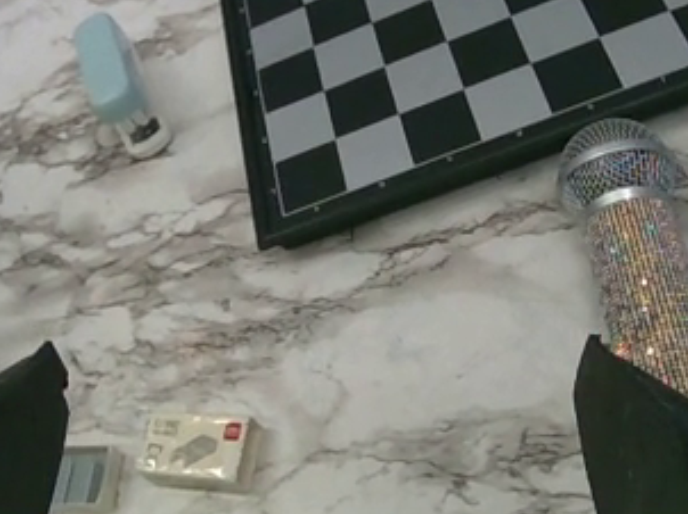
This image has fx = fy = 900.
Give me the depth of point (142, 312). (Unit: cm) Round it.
49 centimeters.
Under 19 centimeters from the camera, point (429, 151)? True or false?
False.
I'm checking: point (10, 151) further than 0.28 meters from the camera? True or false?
True.
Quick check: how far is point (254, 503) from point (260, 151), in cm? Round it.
19 centimeters.
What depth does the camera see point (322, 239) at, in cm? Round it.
47 centimeters.
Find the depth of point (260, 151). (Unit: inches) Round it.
19 inches.
